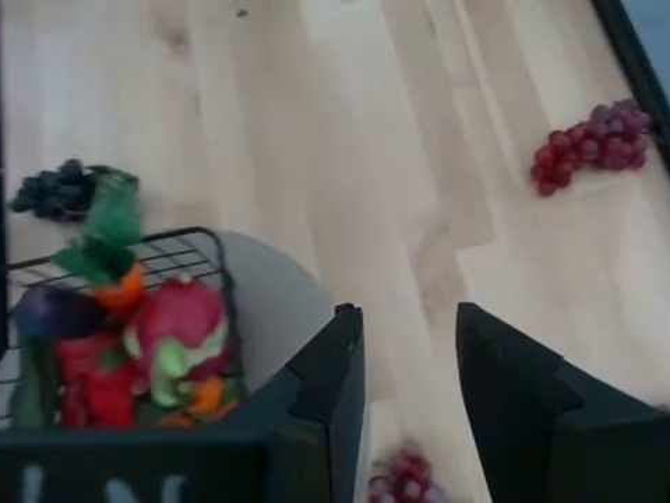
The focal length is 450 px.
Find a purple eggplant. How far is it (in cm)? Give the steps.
Pixel: (57, 313)
Endpoints: (13, 312), (106, 312)
Apparent span = 106 - 13 = 93 px
Real span ≈ 6.8 cm
Distance = focal length × real span / apparent span = 450 × 6.8 / 93 = 32.9 cm
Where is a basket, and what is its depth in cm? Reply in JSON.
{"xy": [177, 252], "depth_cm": 47.7}
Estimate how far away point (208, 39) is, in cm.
54.1
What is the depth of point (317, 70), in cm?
52.5
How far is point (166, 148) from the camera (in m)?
0.51
